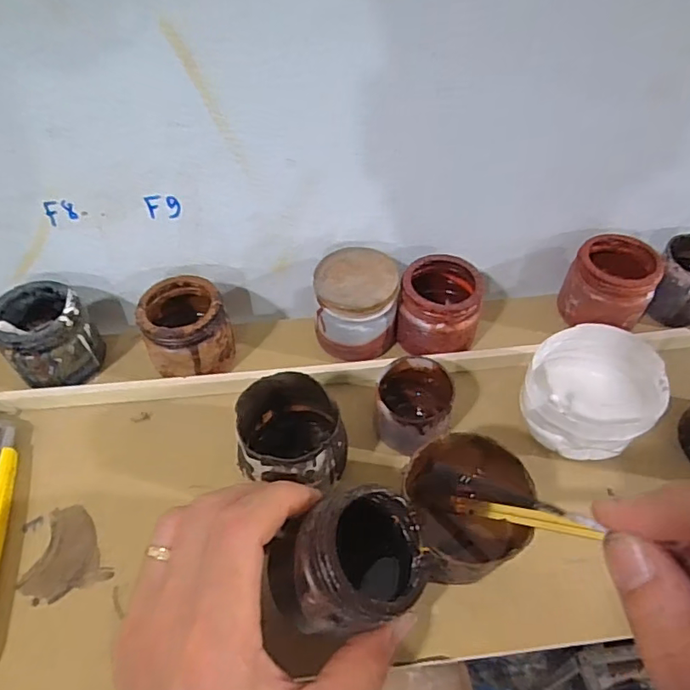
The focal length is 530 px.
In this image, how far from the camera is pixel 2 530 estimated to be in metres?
0.29

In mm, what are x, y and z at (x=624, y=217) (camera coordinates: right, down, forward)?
(202, -92, 379)

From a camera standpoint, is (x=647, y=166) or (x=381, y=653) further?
(x=647, y=166)

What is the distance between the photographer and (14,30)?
26.1 centimetres

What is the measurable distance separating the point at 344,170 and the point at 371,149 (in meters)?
0.02

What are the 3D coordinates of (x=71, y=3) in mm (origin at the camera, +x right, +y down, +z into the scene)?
(-132, -165, 254)

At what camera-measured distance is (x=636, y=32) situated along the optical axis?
0.965 ft

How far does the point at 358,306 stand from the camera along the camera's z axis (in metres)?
0.33

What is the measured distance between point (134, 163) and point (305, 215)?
0.358 ft

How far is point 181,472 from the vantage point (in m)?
0.33

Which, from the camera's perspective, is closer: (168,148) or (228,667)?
(228,667)

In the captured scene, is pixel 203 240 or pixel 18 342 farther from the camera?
pixel 203 240

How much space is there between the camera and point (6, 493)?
1.004 feet

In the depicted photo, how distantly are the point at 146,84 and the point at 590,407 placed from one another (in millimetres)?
325

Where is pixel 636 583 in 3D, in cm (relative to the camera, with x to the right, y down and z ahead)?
(8.7, 7.1, 15.8)

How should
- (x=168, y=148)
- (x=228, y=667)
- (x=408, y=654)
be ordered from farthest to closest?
(x=168, y=148)
(x=408, y=654)
(x=228, y=667)

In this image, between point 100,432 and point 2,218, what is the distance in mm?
148

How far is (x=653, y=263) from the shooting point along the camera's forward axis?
36.1 cm

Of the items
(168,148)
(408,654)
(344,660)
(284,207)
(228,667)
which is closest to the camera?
(228,667)

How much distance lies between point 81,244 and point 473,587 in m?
0.32

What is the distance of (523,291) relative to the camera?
0.42m

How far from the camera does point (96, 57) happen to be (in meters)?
0.27

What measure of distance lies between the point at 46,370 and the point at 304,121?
226 millimetres
